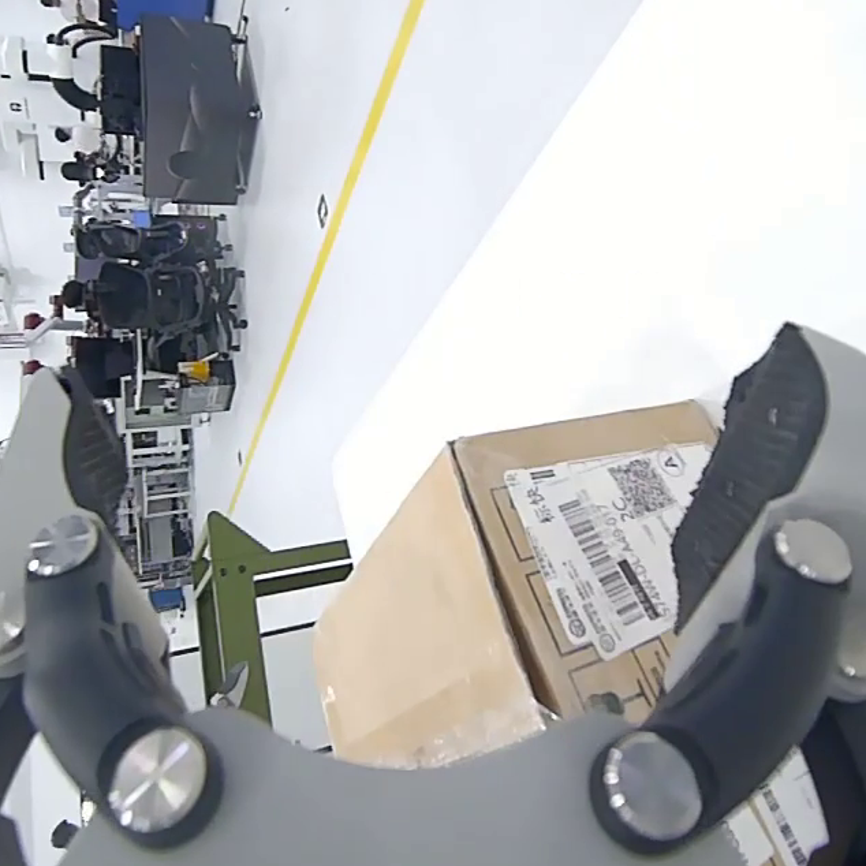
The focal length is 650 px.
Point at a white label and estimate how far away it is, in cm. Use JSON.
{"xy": [601, 518], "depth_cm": 28.9}
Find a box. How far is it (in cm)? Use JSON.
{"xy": [504, 608], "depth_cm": 26.8}
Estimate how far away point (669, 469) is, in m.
0.317
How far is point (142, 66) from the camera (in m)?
3.510
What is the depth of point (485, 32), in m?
1.732
